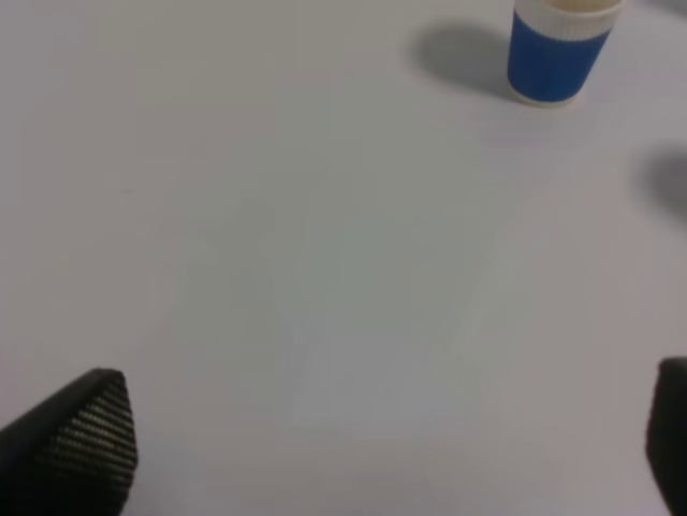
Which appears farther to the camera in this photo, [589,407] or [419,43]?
[419,43]

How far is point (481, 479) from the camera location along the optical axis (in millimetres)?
307

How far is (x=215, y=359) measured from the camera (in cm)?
34.8

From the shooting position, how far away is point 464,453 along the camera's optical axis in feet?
1.034

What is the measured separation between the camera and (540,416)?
12.91 inches

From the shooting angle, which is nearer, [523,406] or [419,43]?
[523,406]

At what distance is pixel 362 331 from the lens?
1.180 feet

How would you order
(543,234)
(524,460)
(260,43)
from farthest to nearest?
(260,43) → (543,234) → (524,460)

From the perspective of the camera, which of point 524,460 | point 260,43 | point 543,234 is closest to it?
point 524,460

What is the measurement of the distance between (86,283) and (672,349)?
0.328 metres

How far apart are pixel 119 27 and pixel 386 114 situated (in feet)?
0.809

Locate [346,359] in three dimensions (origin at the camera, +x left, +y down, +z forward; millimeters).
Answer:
(-2, 56, 348)

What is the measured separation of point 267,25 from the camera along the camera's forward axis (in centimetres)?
55.5

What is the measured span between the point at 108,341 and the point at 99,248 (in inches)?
2.72

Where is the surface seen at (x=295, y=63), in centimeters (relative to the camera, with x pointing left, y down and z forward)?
(3.7, -15.1, 52.1)

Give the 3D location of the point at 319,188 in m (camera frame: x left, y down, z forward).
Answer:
(0.015, -0.043, 0.432)

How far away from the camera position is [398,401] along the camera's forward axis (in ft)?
1.091

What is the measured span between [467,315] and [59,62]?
1.245 ft

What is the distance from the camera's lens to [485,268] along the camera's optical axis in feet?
1.276

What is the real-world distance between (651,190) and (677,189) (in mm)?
18

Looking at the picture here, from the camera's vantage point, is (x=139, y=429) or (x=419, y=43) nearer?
(x=139, y=429)

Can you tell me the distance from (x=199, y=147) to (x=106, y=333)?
0.515 feet

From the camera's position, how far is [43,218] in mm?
413
